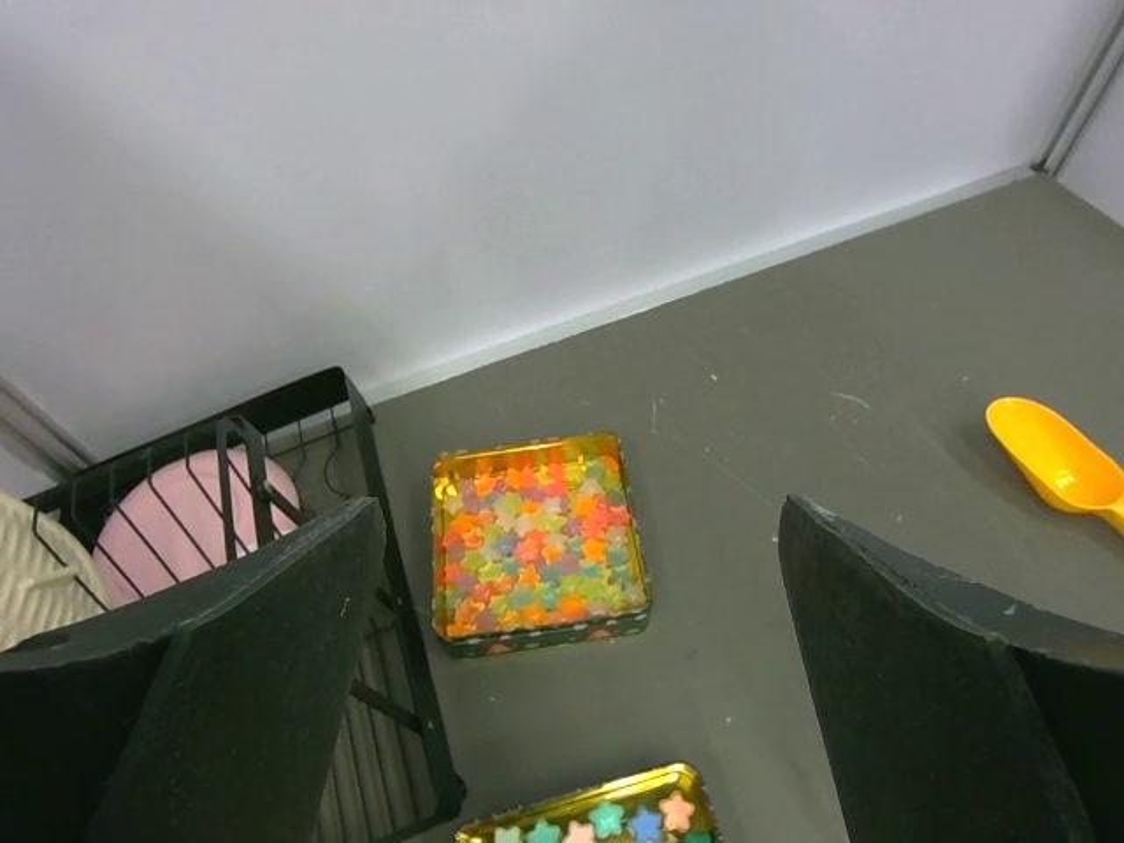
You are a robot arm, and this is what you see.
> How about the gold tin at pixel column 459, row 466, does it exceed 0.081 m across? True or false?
True.
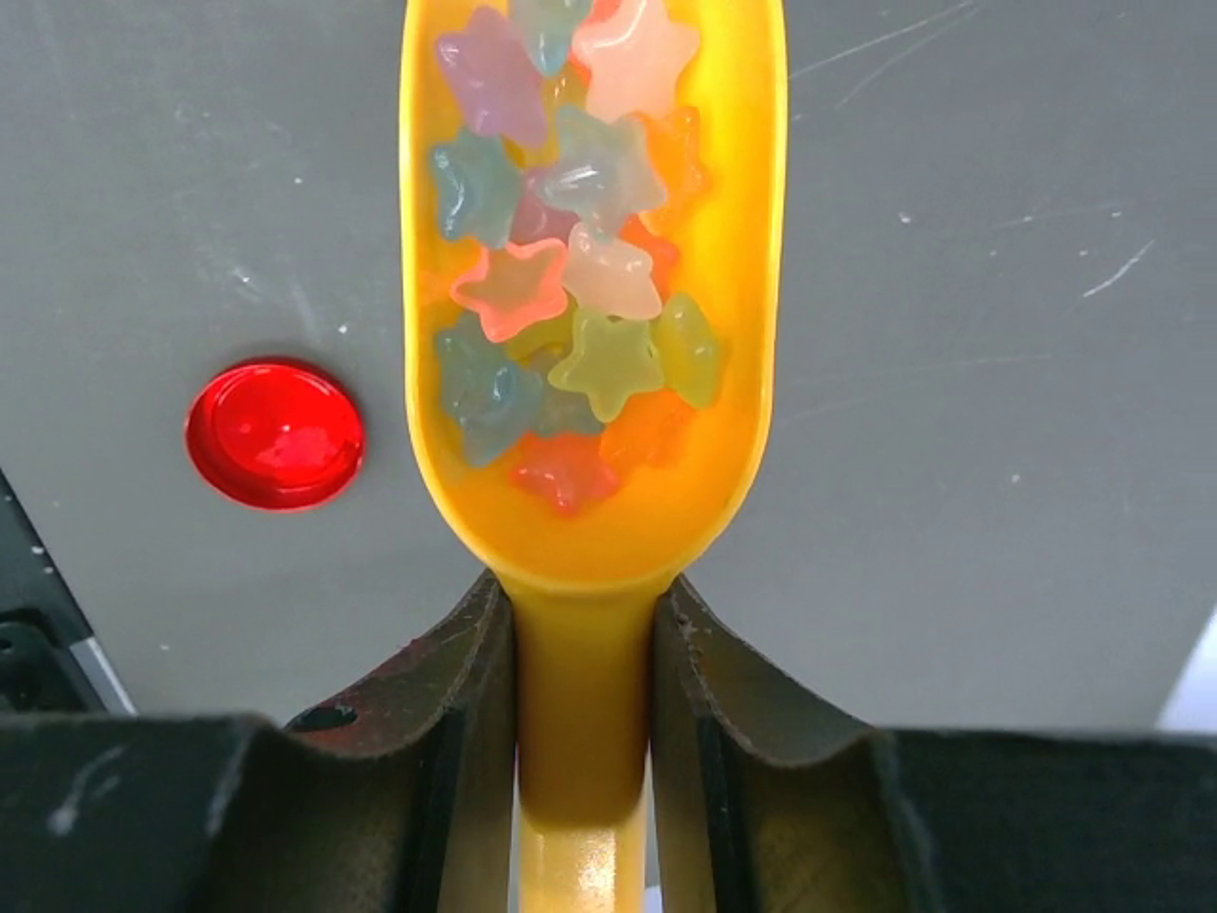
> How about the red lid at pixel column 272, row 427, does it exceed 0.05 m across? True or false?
True.
